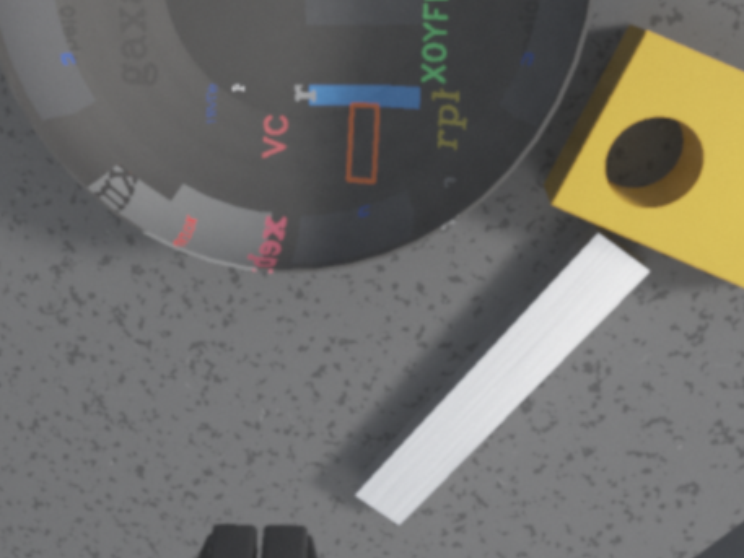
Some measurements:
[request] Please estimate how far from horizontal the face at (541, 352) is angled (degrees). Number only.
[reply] 0
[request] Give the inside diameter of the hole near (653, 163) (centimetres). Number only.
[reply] 3
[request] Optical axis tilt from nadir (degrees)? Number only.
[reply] 23
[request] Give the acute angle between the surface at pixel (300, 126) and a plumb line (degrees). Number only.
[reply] 65
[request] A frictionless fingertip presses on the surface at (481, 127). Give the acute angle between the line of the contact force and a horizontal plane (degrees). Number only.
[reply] 46
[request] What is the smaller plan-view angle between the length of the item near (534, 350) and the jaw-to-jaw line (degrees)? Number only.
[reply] 56
